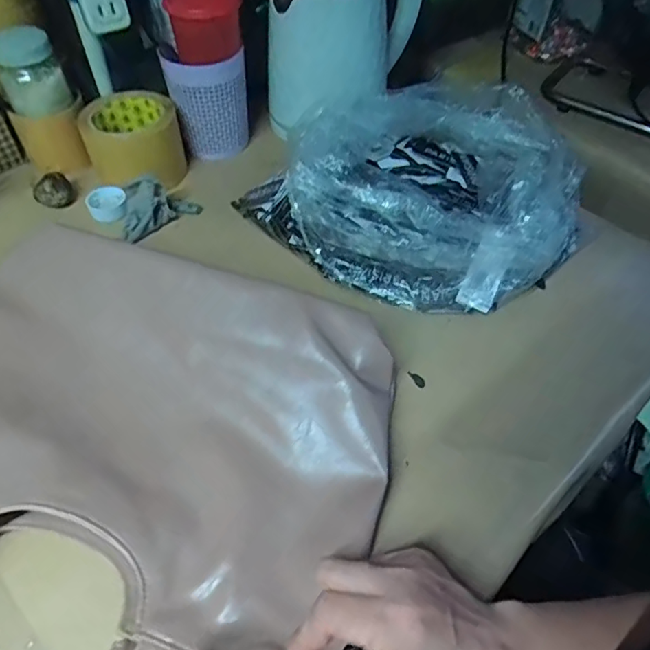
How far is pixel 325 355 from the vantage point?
401mm

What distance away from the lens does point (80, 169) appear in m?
0.62

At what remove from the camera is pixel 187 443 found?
0.39m

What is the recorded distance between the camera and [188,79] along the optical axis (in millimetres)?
587

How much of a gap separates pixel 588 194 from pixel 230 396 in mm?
614

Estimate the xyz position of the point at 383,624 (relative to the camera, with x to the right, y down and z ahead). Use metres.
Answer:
(0.029, 0.149, 0.270)

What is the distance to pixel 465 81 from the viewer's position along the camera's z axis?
0.83 metres

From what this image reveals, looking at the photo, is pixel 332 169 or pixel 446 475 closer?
pixel 446 475

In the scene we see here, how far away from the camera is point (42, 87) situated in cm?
57.0

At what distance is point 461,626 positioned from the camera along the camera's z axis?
0.28m

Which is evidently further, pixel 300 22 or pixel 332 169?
pixel 300 22

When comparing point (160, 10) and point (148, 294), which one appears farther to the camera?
point (160, 10)

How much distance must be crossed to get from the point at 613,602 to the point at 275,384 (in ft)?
0.84

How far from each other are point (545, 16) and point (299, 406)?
751mm

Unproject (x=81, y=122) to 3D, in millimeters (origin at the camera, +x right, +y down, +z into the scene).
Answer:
(-256, -213, 570)

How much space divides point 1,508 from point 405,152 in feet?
1.57

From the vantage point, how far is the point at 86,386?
401 mm

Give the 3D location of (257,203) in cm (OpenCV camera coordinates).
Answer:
(-7.1, -12.7, 56.7)

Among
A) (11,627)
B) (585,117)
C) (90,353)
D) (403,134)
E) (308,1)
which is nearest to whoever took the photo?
(11,627)

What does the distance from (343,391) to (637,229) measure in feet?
1.96

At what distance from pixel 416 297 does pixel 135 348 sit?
24.9 cm

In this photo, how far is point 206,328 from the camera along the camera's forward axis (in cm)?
41.7

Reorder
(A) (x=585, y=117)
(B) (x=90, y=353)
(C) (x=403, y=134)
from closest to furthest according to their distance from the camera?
(B) (x=90, y=353) < (C) (x=403, y=134) < (A) (x=585, y=117)
